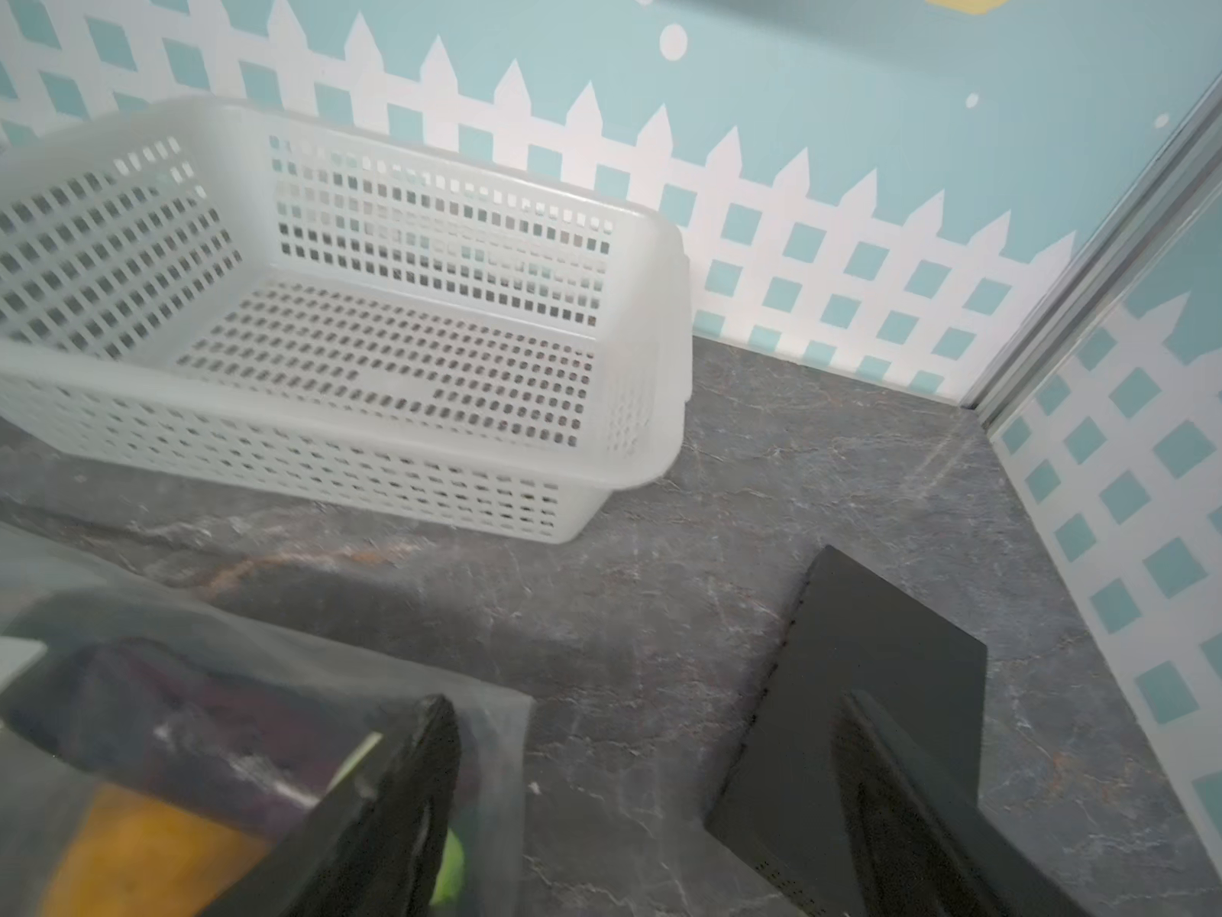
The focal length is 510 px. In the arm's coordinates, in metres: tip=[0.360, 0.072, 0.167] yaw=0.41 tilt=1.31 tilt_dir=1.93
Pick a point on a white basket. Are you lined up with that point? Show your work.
White basket: at (236, 294)
Where the gripper would land if lowered straight down: (552, 898)
Error right in the picture ≈ -0.270 m
Error up in the picture ≈ 0.308 m
Picture right, in the arm's axes = (cos(yaw), sin(yaw)) = (cos(0.41), sin(0.41)) = (0.917, 0.399)
Picture up, in the arm's axes = (-sin(yaw), cos(yaw)) = (-0.399, 0.917)
Move = error right * picture right + error up * picture up = -0.270 * (0.917, 0.399) + 0.308 * (-0.399, 0.917) = (-0.370, 0.175) m
Goal = tip + move = (0.360, 0.072) + (-0.370, 0.175) = (-0.010, 0.247) m
Length of the move = sqrt((-0.370)^2 + 0.175^2) = 0.409 m
Lined up (within 0.02 m)? 0.409 >= 0.02, so no
